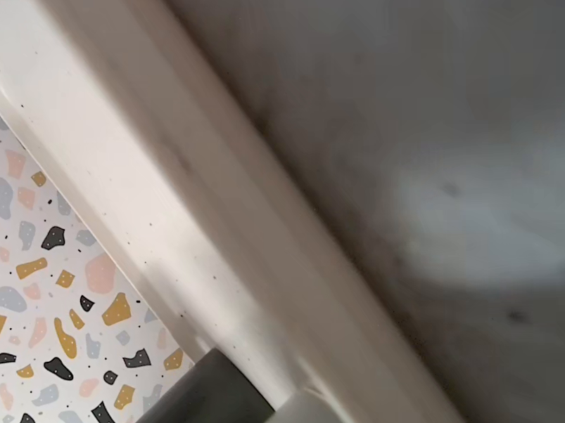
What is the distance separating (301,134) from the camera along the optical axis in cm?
5.7

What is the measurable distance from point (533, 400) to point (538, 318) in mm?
14

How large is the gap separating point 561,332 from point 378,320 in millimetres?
19

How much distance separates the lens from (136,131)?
5.1 cm

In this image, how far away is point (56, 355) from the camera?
69.7cm

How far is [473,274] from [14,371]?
2.622ft

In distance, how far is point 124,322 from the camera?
739 millimetres

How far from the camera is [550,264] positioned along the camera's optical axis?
0.04 metres

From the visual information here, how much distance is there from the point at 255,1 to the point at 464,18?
0.02 meters

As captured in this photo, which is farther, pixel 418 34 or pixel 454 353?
pixel 454 353

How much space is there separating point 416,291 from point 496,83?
1.14 inches

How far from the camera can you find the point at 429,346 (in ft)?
0.21

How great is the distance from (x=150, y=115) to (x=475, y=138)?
0.101 ft

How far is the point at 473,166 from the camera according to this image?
0.141 ft

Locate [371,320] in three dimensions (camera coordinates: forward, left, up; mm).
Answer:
(60, -10, -13)

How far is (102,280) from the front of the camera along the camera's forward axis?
0.73 m

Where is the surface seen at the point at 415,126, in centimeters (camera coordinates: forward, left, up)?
(4.5, -1.1, 0.6)

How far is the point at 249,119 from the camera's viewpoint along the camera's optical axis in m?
0.06

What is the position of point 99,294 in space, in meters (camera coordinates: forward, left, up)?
(0.731, 0.302, -0.127)

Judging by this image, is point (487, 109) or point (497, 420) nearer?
point (487, 109)
